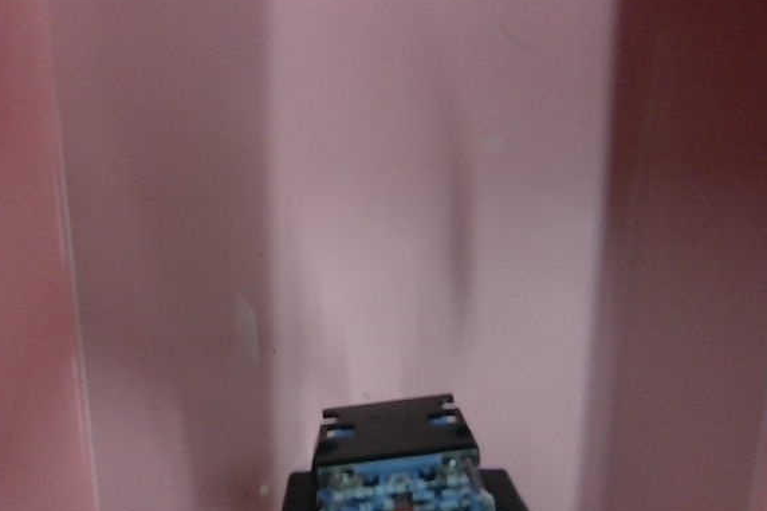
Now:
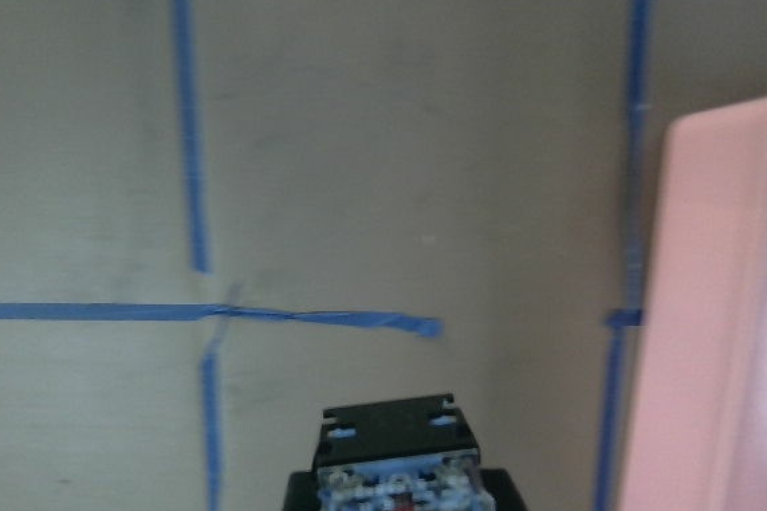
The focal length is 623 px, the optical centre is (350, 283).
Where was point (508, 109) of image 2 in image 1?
out of view
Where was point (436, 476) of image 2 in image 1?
moved
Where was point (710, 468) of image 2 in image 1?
out of view
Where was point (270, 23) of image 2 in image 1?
out of view
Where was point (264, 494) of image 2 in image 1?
out of view
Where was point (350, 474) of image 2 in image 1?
moved
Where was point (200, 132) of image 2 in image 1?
out of view
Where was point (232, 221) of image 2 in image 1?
out of view
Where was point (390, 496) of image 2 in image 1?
moved
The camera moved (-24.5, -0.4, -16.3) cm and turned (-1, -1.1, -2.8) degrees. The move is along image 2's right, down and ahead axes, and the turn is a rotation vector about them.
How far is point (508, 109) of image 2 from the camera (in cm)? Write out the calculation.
Match in image 1: out of view, so can't triangulate
Estimated depth ≈ 32.7 cm
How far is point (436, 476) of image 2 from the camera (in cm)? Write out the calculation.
Match in image 1: it moved, so can't triangulate
Estimated depth ≈ 13.8 cm
